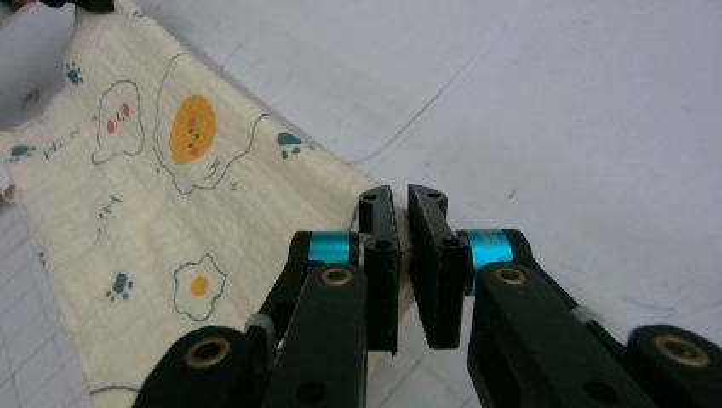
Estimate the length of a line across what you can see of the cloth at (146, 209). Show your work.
Actual span ~ 14.6 cm
Opposite edges: (63, 320), (236, 90)
Span in the image = sqrt((236 - 63)**2 + (320 - 90)**2) = 288 px
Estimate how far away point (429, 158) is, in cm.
16.6
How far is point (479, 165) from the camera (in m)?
0.158
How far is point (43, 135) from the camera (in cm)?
27.1
